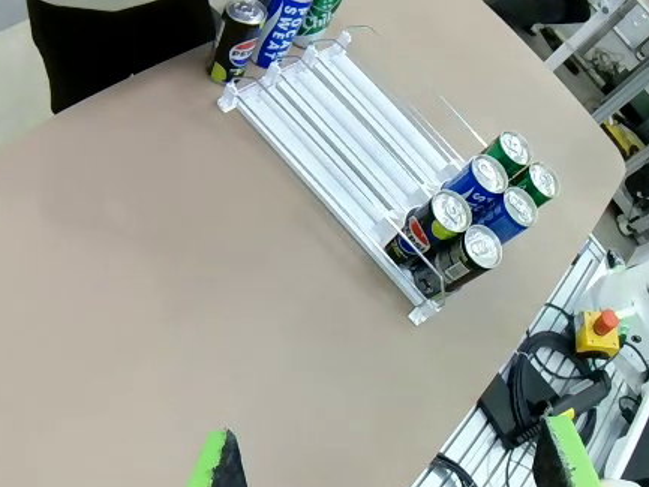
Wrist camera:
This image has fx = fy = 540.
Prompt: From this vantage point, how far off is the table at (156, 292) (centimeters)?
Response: 54.8

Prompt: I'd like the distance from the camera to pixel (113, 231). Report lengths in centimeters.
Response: 55.6

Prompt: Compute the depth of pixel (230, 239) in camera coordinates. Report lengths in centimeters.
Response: 60.6

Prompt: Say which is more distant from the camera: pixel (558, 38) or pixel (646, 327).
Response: pixel (558, 38)

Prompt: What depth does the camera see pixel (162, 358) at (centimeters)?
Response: 52.2

